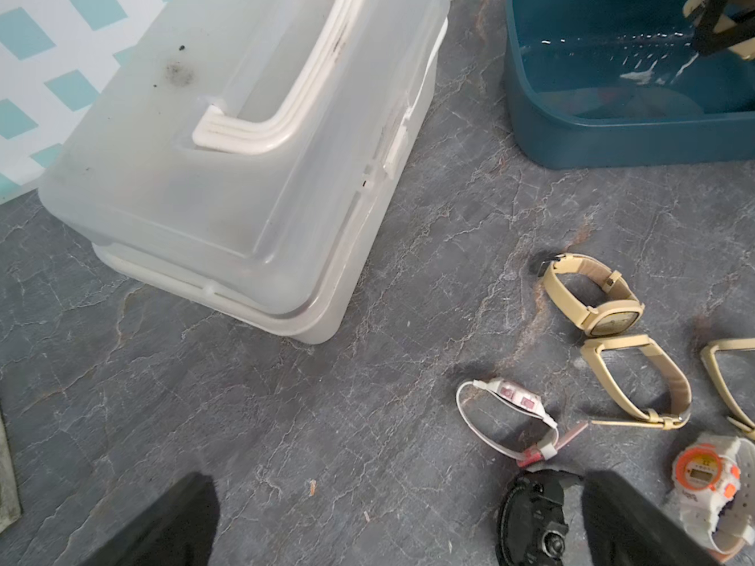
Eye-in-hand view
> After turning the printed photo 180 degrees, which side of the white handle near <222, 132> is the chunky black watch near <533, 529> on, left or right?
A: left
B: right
A
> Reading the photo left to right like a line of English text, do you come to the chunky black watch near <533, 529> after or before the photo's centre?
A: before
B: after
B
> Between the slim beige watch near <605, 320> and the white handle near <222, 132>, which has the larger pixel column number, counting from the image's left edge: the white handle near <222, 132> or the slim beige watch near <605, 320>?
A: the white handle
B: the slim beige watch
B
